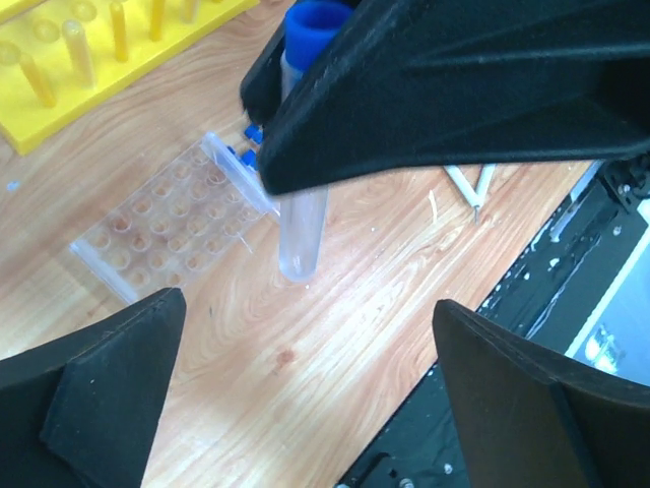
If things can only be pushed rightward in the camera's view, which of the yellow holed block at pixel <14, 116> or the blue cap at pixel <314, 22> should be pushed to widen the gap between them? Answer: the blue cap
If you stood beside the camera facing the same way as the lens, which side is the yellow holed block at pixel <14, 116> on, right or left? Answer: left
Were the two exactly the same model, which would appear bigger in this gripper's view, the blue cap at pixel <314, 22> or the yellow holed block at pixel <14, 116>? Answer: the blue cap
